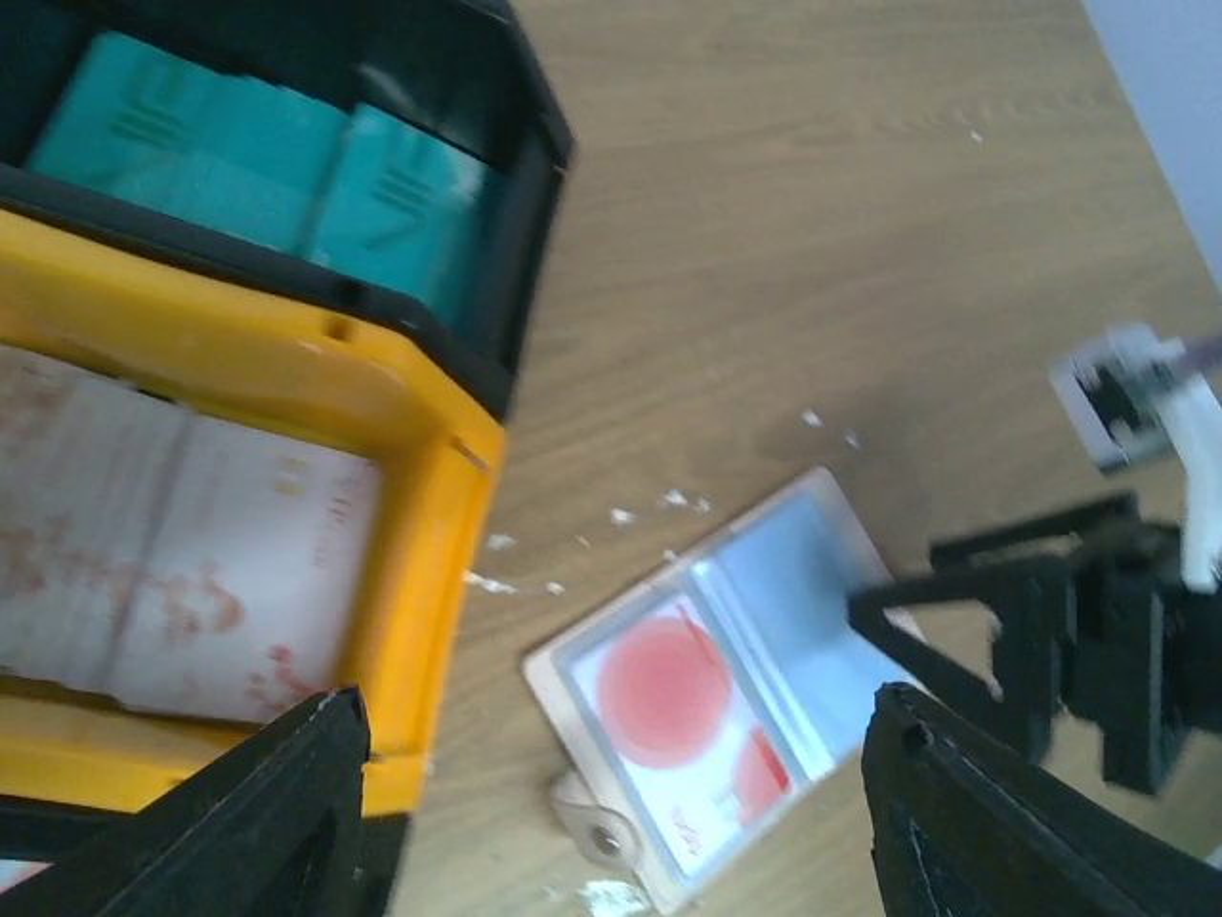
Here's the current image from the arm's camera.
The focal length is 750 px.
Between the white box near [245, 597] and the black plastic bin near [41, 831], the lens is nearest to the black plastic bin.
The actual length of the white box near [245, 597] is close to 0.087 m.
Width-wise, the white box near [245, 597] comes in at 0.060 m.
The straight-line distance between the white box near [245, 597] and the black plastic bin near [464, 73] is 0.187 m.
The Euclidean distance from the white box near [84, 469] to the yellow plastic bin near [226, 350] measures 0.066 m.
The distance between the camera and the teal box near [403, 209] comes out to 0.274 m.
